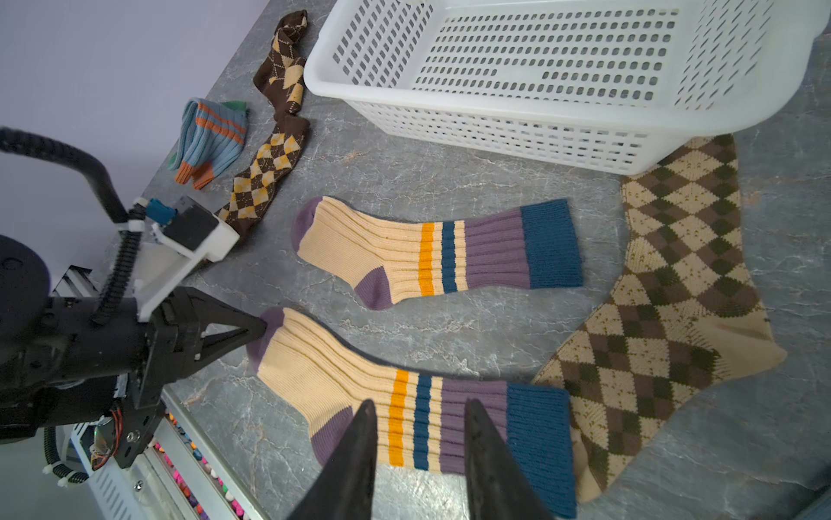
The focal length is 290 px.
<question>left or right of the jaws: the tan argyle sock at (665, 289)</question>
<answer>Right</answer>
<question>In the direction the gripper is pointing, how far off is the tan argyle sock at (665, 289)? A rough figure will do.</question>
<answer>~12 cm</answer>
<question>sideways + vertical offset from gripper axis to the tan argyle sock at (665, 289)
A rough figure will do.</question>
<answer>18 cm right / 3 cm down</answer>
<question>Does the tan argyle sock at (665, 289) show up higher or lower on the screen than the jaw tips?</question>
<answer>Higher</answer>
